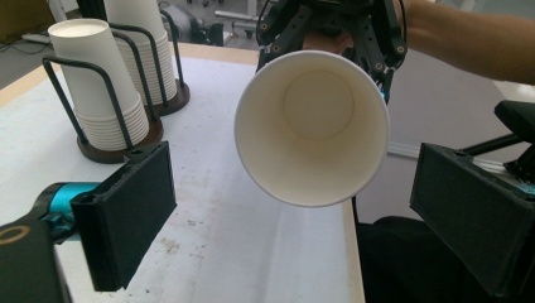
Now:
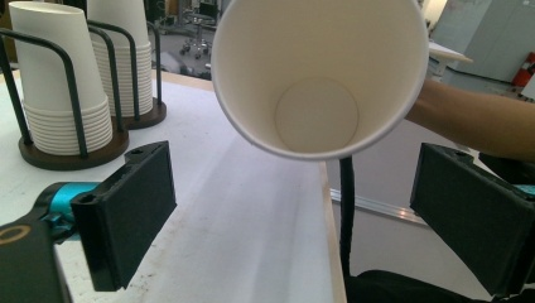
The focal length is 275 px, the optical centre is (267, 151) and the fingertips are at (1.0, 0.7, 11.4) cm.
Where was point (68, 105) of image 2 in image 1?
[112, 111]
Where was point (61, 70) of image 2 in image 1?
[102, 84]
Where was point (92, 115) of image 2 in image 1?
[131, 115]
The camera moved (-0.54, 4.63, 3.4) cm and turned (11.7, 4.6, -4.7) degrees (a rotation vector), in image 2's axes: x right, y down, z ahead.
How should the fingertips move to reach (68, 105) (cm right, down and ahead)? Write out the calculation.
Same point in image 1: (112, 111)
Lens distortion: small
Without the rotation = (112, 111) rotated by (-11.7, -4.6, 4.7) degrees = (86, 153)
Shift in y = 153 - 105 = 48 px
Pixels from centre = 153 - 151 = 2 px
Depth = (focal length * move down - pixels from centre * move ahead) / shift = (275 * 4.63 - 2 * 3.4) / 48 = (1273.25 - 6.8) / 48 = 1266.45 / 48 = 26.4 cm
Right of the camera ~ -19.3 cm
Down from the camera ~ -4.5 cm
From the fingertips = (right, down, depth) - fingertips = (-19.3, -4.5, 26.4) - (1.0, 0.7, 11.4) = (-20.3, -5.2, 15.0) cm
Between the fingers? no
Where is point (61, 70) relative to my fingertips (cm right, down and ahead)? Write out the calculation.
Same point in image 1: (102, 84)
Lens distortion: small
Without the rotation = (102, 84) rotated by (-11.7, -4.6, 4.7) degrees = (81, 125)
Shift in y = 125 - 70 = 55 px
Pixels from centre = 125 - 151 = -26 px
Depth = (focal length * move down - pixels from centre * move ahead) / shift = (275 * 4.63 - (-26) * 3.4) / 55 = (1273.25 - (-88.4)) / 55 = 1361.65 / 55 = 24.8 cm
Right of the camera ~ -18.9 cm
Down from the camera ~ -7.4 cm
From the fingertips = (right, down, depth) - fingertips = (-18.9, -7.4, 24.8) - (1.0, 0.7, 11.4) = (-19.9, -8.1, 13.4) cm
Between the fingers? no
